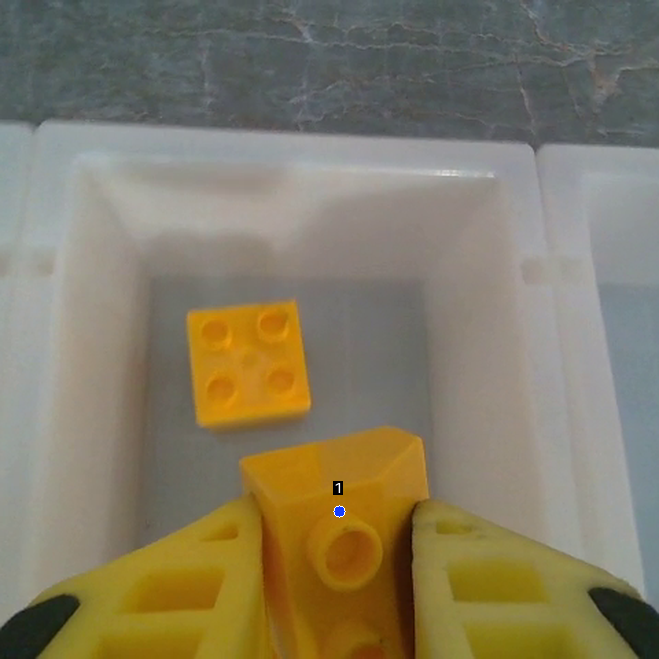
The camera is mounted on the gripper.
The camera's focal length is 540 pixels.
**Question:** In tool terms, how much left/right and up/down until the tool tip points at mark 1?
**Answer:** 0.1 centimetres left and 1.4 centimetres up

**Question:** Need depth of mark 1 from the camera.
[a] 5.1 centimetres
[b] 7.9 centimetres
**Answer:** b

